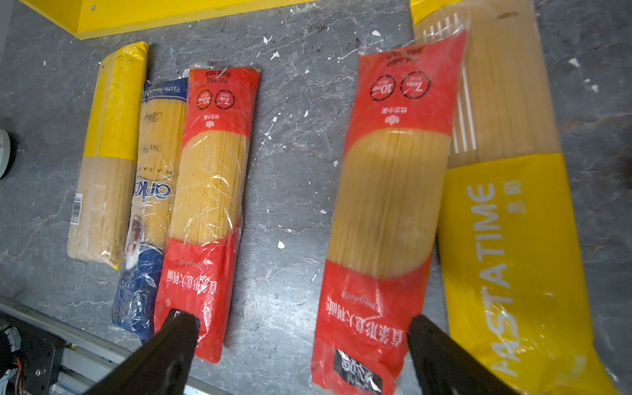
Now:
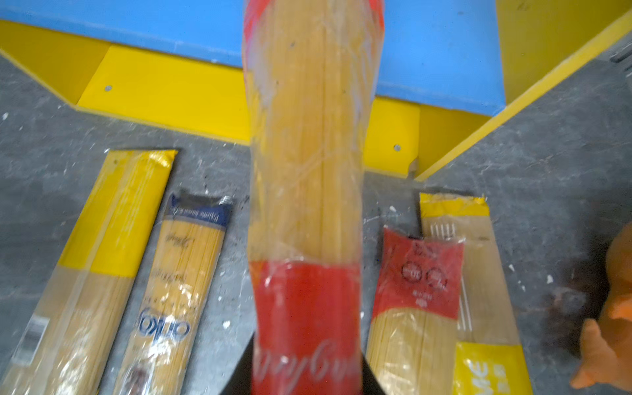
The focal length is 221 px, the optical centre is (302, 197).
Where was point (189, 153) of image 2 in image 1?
[162, 46]
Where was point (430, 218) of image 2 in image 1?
[423, 20]
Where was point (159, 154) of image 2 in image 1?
[130, 48]
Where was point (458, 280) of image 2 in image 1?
[454, 80]
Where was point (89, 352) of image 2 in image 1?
[110, 215]
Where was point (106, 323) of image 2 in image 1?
[118, 194]
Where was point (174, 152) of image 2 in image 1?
[143, 44]
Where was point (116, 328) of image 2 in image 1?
[129, 200]
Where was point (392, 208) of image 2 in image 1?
[375, 33]
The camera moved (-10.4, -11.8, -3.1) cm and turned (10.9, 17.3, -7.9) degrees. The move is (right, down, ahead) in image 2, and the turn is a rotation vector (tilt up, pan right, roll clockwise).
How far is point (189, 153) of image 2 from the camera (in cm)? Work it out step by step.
Match in image 1: (162, 46)
Lens distortion: small, but non-square pixels can throw off triangulation
Depth by eye ≈ 31.0 cm
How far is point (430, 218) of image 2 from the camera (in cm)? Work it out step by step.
Match in image 1: (423, 20)
Lens distortion: small, but non-square pixels can throw off triangulation
Depth by eye ≈ 27.8 cm
